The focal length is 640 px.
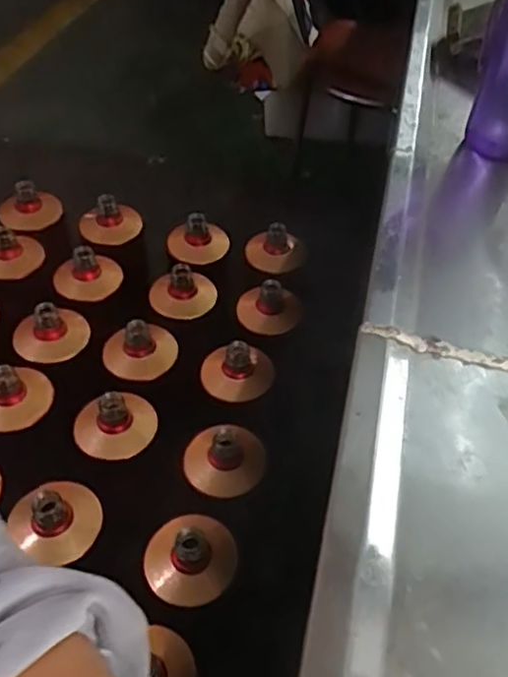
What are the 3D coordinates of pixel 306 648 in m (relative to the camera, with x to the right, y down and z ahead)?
(0.028, 0.165, 0.342)

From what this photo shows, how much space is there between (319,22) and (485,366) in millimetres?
1282

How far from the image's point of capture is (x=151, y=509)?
70.6 centimetres

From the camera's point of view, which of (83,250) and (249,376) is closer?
(249,376)

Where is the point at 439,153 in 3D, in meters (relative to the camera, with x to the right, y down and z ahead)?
(0.208, -0.208, 0.700)

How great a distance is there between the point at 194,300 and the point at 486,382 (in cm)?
38.9

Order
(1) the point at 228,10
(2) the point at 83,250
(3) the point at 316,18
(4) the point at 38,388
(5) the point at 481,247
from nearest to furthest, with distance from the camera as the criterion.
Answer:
(5) the point at 481,247, (4) the point at 38,388, (2) the point at 83,250, (1) the point at 228,10, (3) the point at 316,18

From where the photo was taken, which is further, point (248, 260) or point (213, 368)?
point (248, 260)

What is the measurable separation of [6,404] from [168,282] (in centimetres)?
22.7

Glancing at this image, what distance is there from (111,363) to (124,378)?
0.02 metres

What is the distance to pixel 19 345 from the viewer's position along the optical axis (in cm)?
71.4

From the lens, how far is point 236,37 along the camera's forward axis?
52.21 inches

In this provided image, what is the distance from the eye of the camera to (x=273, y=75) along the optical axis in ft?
4.75

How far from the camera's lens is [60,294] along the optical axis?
767mm

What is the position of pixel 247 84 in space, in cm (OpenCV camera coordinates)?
(-1.4, -58.7, 146.0)

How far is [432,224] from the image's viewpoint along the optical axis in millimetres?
620

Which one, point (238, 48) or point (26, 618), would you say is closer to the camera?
point (26, 618)

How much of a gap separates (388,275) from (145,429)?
0.29m

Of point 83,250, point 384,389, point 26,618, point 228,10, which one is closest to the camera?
point 26,618

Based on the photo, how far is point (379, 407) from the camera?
1.442ft

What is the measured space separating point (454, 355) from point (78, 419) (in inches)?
14.49

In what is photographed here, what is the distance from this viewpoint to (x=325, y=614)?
353 mm

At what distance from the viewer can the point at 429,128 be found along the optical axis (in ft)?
2.39
